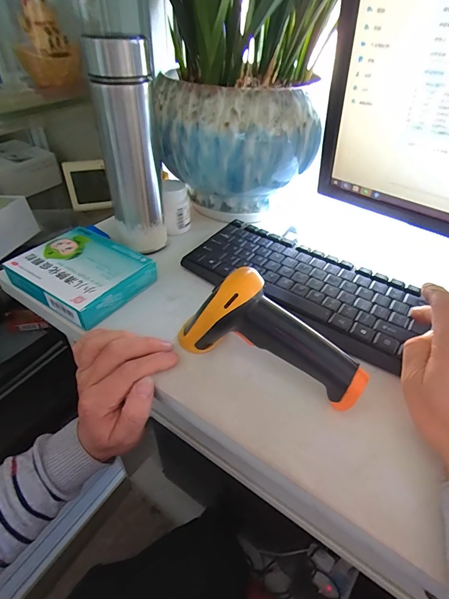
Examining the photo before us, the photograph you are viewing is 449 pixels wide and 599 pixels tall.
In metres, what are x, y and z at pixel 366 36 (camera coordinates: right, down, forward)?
(0.141, -0.261, 0.336)

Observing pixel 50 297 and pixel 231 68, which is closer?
pixel 50 297

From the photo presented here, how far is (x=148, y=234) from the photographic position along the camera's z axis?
42.8 centimetres

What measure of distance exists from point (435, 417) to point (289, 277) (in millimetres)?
205

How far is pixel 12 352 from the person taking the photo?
62.4cm

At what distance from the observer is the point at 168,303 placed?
0.382m

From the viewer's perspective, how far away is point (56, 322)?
378 millimetres

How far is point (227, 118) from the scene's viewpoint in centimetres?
38.3

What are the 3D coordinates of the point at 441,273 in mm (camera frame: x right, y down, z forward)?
(260, -31, 407)

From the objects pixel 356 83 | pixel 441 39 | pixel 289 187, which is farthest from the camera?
pixel 289 187

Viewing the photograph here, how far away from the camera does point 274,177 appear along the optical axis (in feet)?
1.440

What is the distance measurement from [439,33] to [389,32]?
1.81 inches

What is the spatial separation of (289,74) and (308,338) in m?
0.362

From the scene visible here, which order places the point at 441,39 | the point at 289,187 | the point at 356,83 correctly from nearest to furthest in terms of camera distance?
the point at 441,39, the point at 356,83, the point at 289,187

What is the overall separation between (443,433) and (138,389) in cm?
23.6

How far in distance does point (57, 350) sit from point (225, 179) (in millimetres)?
493

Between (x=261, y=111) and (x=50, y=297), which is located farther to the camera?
(x=261, y=111)

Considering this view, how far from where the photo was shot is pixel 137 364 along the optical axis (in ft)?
0.998

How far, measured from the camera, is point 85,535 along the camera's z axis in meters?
0.849

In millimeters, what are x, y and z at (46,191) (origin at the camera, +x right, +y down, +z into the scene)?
(-372, -227, 711)

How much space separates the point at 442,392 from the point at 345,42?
34.6 cm

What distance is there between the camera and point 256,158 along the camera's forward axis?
41.0cm
